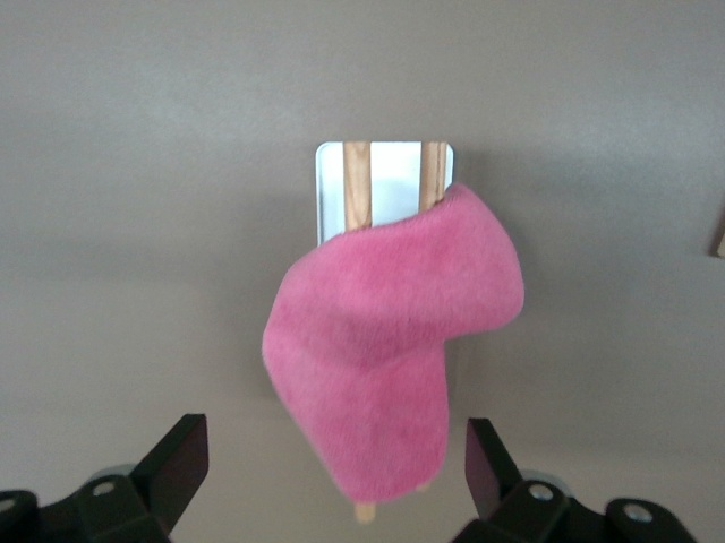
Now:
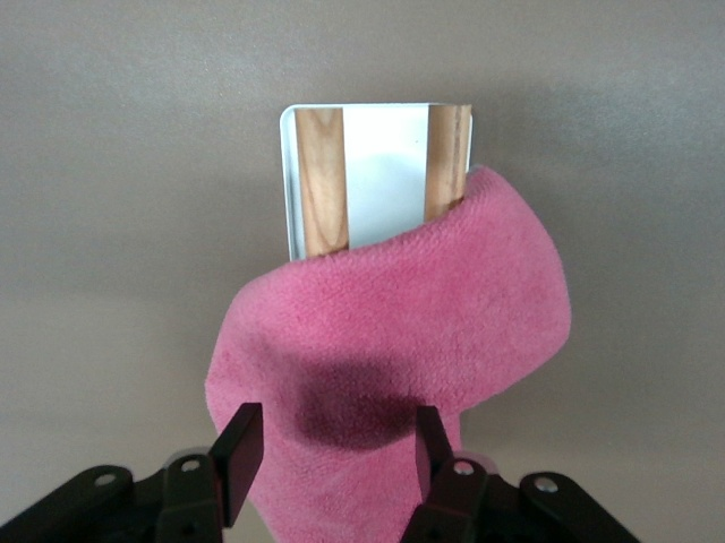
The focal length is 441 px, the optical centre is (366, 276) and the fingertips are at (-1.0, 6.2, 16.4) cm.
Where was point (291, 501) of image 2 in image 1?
[328, 403]
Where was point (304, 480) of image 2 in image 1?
[338, 385]
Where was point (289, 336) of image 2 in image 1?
[333, 282]
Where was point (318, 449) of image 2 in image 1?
[349, 360]
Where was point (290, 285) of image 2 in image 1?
[336, 248]
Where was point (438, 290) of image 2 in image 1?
[427, 256]
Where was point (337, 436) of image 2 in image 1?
[363, 349]
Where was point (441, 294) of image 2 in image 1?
[429, 259]
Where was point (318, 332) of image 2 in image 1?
[353, 277]
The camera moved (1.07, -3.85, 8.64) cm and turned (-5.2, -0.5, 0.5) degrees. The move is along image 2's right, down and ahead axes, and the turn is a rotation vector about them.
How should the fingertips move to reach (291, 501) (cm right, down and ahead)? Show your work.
Match in image 1: (328, 403)
Lens distortion: small
With the camera's turn undone = (328, 403) rotated by (5.2, 0.5, -0.5) degrees = (334, 361)
Parallax in y = 361 - 501 = -140 px
Pixels from centre = 361 - 276 = 85 px
Depth = (focal length · move down - pixels from centre · move ahead) / parallax = (441 · (-3.85) - 85 · 8.64) / (-140) = (-1697.85 - 734.4) / (-140) = -2432.25 / (-140) = 17.4 cm
Right of the camera = (x - centre x) · depth / focal length = (291 - 366) · 17.4 / 441 = -3.0 cm
Down from the camera = (y - centre y) · depth / focal length = (501 - 276) · 17.4 / 441 = 8.9 cm
From the fingertips = (right, down, depth) - fingertips = (-3.0, 8.9, 17.4) - (-1.0, 6.2, 16.4) = (-2.0, 2.7, 1.0) cm
Between the fingers? no
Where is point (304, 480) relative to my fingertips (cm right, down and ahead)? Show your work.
Match in image 1: (338, 385)
Lens distortion: small
With the camera's turn undone = (338, 385) rotated by (5.2, 0.5, -0.5) degrees = (343, 344)
Parallax in y = 344 - 480 = -136 px
Pixels from centre = 344 - 276 = 68 px
Depth = (focal length · move down - pixels from centre · move ahead) / parallax = (441 · (-3.85) - 68 · 8.64) / (-136) = (-1697.85 - 587.52) / (-136) = -2285.37 / (-136) = 16.8 cm
Right of the camera = (x - centre x) · depth / focal length = (304 - 366) · 16.8 / 441 = -2.4 cm
Down from the camera = (y - centre y) · depth / focal length = (480 - 276) · 16.8 / 441 = 7.8 cm
From the fingertips = (right, down, depth) - fingertips = (-2.4, 7.8, 16.8) - (-1.0, 6.2, 16.4) = (-1.4, 1.6, 0.4) cm
Between the fingers? maybe
